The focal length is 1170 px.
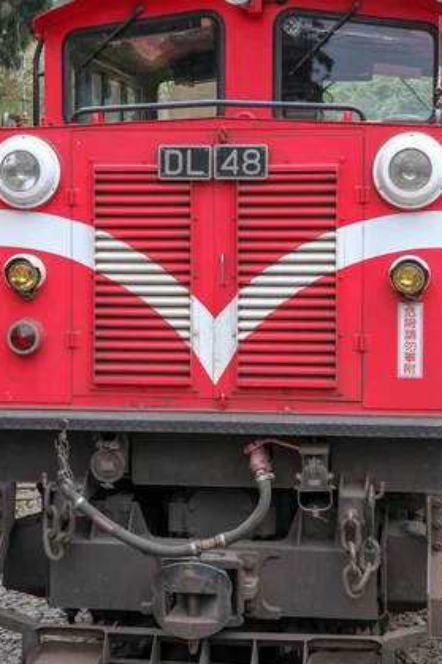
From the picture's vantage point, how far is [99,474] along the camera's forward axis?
5.16 meters

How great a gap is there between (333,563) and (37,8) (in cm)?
2374

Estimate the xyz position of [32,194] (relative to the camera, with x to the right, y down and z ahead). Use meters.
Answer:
(-0.84, -0.61, 5.21)

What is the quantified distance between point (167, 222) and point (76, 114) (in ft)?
3.16

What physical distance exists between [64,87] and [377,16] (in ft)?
5.56

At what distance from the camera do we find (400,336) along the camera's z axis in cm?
510

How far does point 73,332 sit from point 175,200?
751mm

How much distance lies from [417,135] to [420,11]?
48.8 inches

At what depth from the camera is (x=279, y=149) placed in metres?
5.15

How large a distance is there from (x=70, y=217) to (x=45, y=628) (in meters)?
1.83

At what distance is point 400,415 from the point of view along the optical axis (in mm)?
5044

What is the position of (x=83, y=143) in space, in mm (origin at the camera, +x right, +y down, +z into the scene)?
(-621, -849, 5271)

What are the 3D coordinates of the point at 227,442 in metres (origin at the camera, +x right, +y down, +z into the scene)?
(0.03, 0.48, 5.13)

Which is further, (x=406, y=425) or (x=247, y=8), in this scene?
(x=247, y=8)

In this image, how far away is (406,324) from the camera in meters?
5.09

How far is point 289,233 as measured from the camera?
16.9 feet

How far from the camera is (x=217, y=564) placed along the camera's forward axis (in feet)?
16.1

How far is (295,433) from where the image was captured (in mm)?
4908

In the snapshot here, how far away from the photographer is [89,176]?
5260 mm
